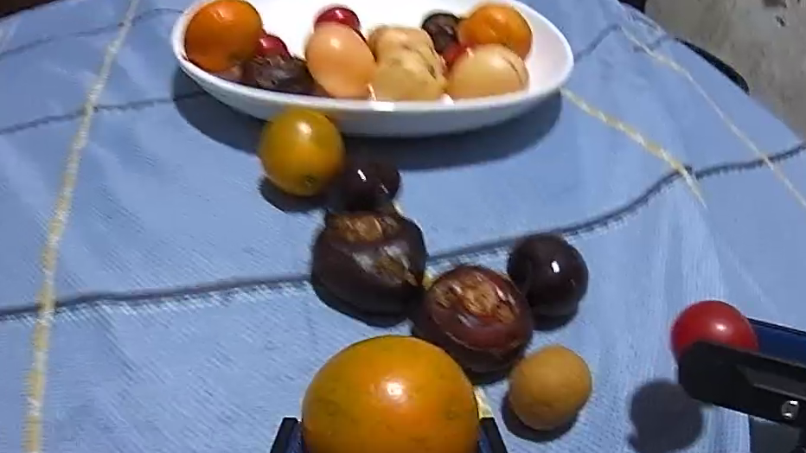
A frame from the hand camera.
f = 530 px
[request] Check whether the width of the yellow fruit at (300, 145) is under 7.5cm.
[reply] yes
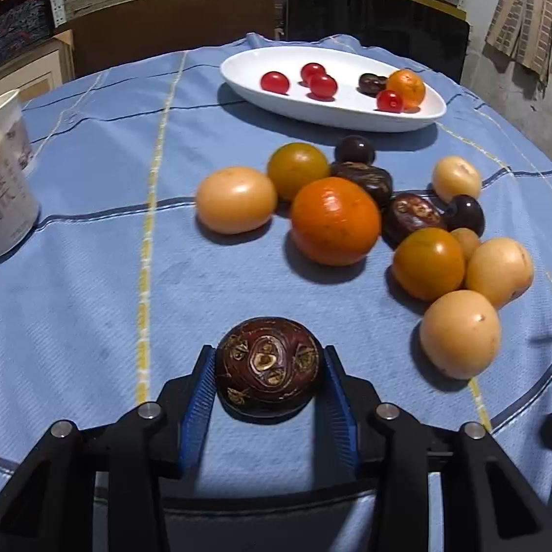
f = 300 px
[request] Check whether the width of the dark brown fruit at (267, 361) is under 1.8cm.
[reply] no
